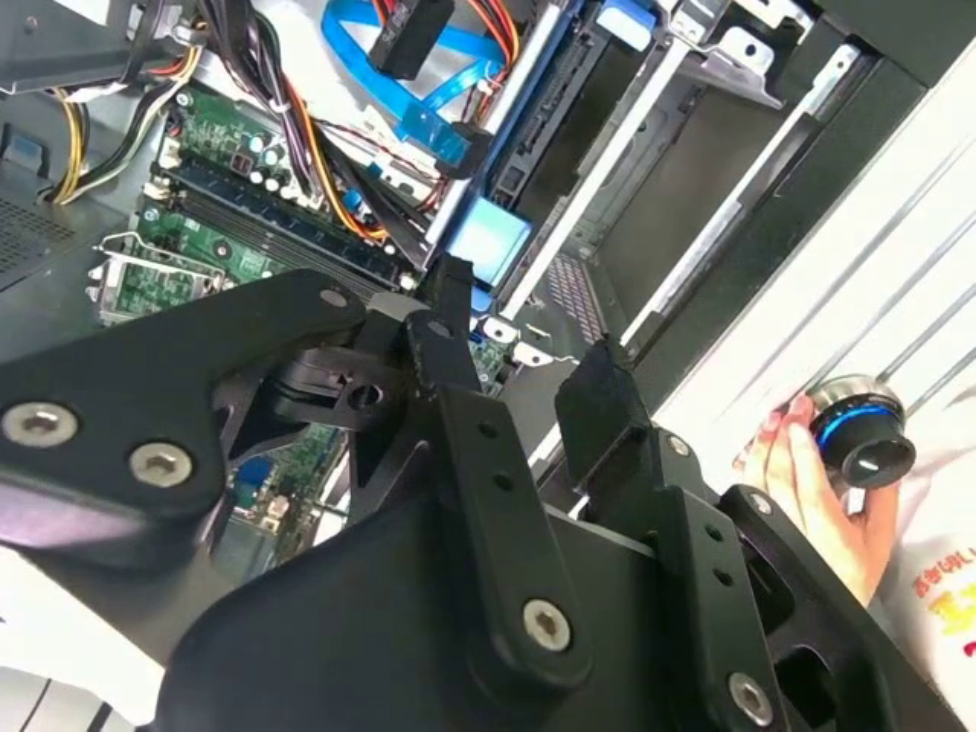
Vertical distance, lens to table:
36 centimetres.
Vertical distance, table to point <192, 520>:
31 centimetres.
